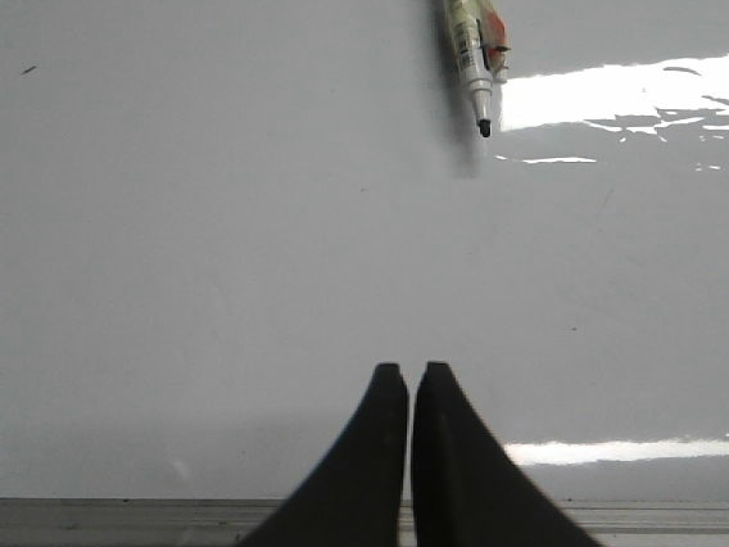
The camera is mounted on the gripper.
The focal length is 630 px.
Your fingertips get to the marker seen at (467, 23) if you move the hand 30 millimetres right, 57 millimetres up and 215 millimetres forward.
